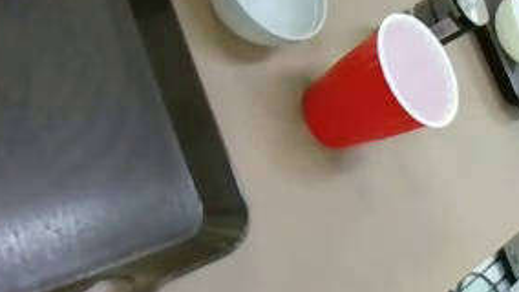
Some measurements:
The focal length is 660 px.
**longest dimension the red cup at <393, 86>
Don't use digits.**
thirteen centimetres

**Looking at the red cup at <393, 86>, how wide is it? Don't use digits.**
eight centimetres

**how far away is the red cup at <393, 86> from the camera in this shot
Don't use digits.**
fifty-two centimetres

